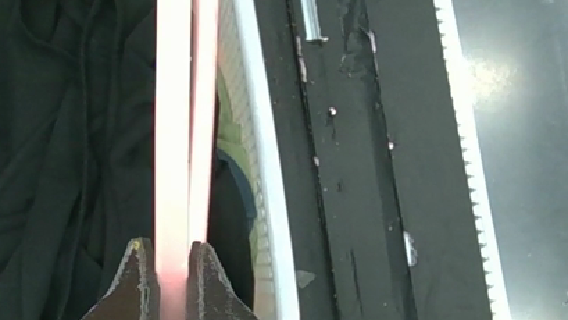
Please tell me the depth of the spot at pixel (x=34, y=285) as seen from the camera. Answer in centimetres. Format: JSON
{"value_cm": 35.6}
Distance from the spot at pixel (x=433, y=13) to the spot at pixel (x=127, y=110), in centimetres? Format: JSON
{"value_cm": 28.5}
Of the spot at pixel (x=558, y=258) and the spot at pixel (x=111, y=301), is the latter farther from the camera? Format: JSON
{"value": false}
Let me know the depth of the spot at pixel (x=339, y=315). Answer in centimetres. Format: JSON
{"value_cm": 50.1}
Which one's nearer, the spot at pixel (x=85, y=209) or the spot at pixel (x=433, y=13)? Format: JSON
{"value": "spot at pixel (x=85, y=209)"}
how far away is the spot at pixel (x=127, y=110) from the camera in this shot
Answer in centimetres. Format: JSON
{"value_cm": 37.9}
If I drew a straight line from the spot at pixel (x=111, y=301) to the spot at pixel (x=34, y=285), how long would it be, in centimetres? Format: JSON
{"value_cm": 29.4}
